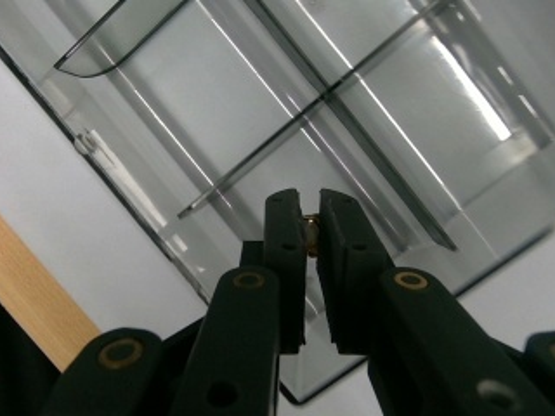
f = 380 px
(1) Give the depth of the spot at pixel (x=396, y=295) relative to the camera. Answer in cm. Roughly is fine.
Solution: 6 cm
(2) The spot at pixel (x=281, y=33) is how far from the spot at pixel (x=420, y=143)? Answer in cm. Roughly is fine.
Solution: 6 cm
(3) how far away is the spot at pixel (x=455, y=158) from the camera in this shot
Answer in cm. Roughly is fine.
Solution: 13 cm
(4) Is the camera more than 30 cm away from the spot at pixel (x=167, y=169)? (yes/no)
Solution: No
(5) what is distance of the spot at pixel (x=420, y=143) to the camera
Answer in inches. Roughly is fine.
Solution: 5 in
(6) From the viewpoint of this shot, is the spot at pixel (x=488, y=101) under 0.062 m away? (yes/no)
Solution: No
